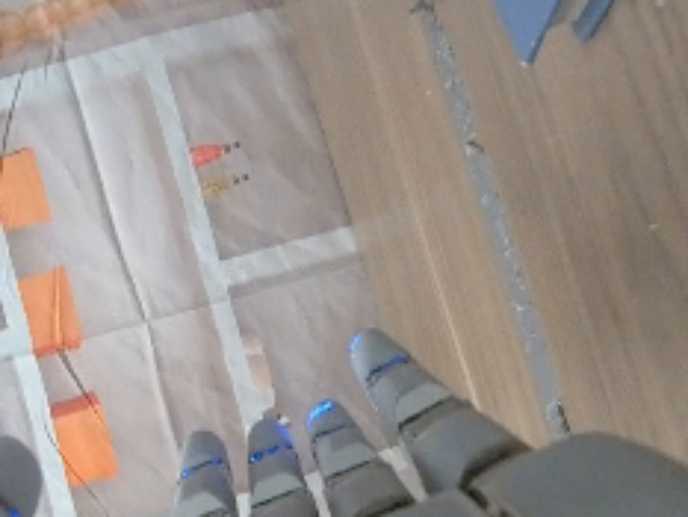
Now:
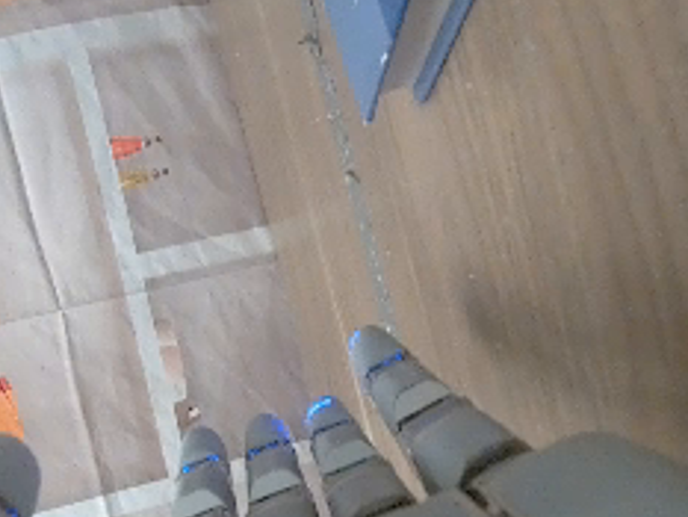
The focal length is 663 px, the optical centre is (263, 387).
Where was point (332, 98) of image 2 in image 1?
[447, 68]
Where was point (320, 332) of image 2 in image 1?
[419, 328]
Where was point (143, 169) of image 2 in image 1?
[223, 176]
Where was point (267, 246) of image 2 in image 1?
[351, 247]
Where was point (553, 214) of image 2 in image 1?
out of view
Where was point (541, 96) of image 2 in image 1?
out of view
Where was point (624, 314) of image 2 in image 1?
out of view
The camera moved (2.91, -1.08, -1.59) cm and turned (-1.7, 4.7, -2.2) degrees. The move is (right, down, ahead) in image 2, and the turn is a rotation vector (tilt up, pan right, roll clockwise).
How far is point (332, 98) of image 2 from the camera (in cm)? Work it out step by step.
Same point in image 1: (447, 68)
Lens distortion: small, but non-square pixels can throw off triangulation
Estimated depth: about 30.0 cm
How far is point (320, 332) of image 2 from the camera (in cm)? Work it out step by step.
Same point in image 1: (419, 328)
Lens distortion: small
With the camera's turn undone = (419, 328) rotated by (1.7, -4.7, 2.2) degrees = (365, 314)
Parallax in x = 365 - 320 = 45 px
Pixels from centre = 365 - 263 = 102 px
Depth = (focal length * move right - pixels from centre * move ahead) / parallax = (663 * 2.91 - 102 * (-1.59)) / 45 = (1929.33 - (-162.18)) / 45 = 2091.51 / 45 = 46.5 cm
